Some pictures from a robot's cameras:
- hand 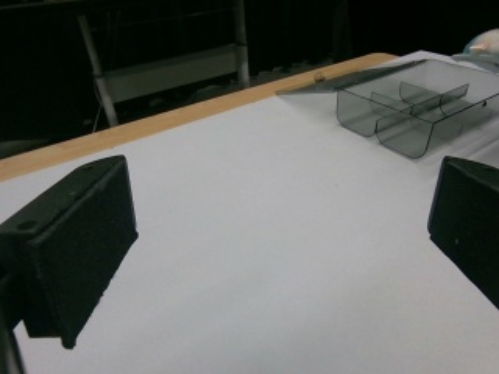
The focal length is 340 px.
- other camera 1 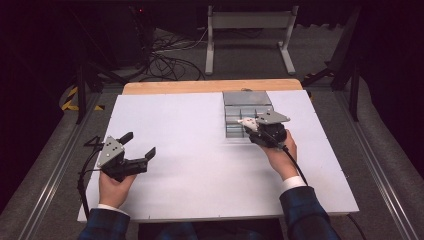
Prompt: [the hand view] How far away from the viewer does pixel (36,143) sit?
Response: Approximately 1.82 meters

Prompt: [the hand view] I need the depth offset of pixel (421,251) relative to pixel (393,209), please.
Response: Approximately -0.04 meters

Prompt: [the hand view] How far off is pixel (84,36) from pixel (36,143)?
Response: Approximately 0.70 meters

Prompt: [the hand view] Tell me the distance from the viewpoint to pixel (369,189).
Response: Approximately 0.31 meters

